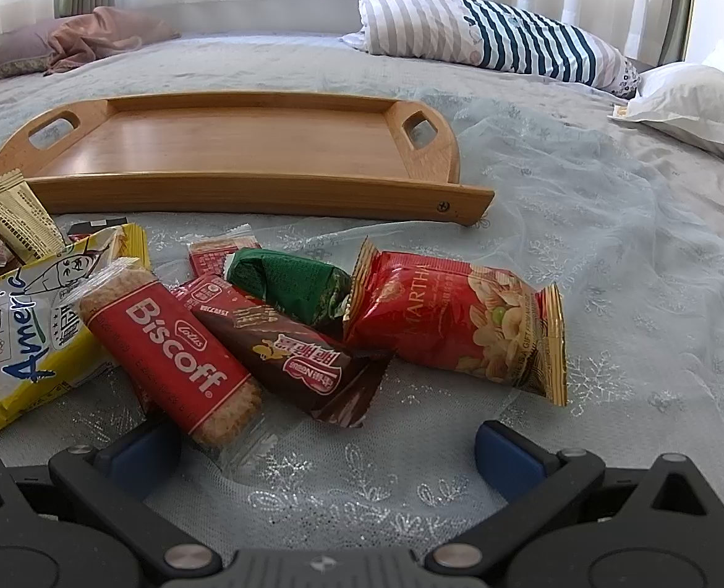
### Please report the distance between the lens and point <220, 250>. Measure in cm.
21.4 cm

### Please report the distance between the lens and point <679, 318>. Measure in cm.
21.6 cm

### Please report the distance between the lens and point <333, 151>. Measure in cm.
35.4 cm

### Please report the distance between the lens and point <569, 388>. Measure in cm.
16.3 cm

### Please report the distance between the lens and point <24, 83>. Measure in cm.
78.0 cm

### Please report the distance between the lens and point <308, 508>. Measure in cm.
12.0 cm

